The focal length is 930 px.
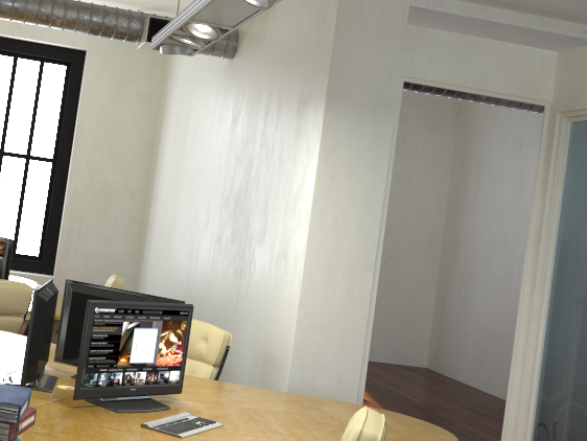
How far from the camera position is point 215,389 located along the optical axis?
5843 millimetres

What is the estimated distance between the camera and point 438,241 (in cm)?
1483

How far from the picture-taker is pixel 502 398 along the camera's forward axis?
12.8 m

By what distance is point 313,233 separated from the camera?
22.3 ft

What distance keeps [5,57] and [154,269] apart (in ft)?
32.7

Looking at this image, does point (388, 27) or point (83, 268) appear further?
point (83, 268)

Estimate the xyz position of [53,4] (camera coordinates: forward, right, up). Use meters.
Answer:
(8.81, -2.35, 2.13)

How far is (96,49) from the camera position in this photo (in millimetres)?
13003

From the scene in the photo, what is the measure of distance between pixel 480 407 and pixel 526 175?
10.4ft

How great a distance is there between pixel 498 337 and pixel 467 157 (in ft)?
9.38

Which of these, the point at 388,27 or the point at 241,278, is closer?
the point at 388,27

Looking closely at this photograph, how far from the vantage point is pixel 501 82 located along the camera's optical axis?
7.24 meters

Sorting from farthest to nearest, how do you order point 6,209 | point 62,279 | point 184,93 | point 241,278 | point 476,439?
point 6,209 > point 62,279 > point 184,93 > point 476,439 > point 241,278

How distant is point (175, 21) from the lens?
18.0 feet

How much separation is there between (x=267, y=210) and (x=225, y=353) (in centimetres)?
146

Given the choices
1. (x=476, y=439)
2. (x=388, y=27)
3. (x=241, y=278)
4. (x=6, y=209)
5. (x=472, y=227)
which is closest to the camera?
(x=388, y=27)

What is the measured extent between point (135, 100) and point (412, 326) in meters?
5.46

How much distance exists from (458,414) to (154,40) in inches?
257

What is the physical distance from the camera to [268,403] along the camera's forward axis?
18.6 feet

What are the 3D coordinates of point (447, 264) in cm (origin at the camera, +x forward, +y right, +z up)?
(1462, 227, -66)

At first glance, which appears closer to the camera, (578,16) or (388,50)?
(388,50)

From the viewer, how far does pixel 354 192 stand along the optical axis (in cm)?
689

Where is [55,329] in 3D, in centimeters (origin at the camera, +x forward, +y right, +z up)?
(842, -220, -102)
